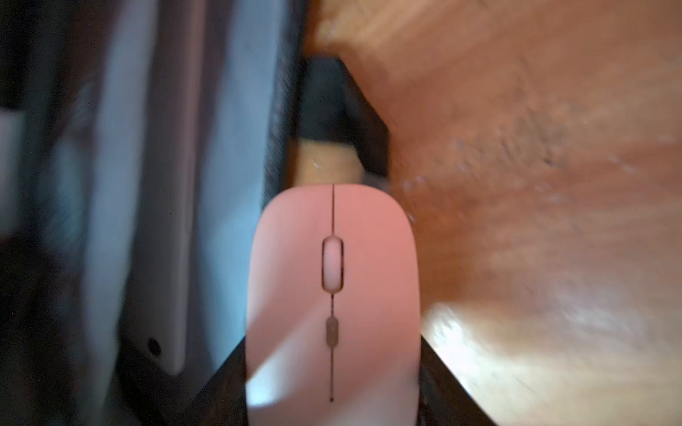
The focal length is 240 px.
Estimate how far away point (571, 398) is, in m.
0.093
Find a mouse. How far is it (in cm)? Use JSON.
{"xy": [335, 338], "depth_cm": 6.4}
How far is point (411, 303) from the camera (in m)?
0.067
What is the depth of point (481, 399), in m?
0.110
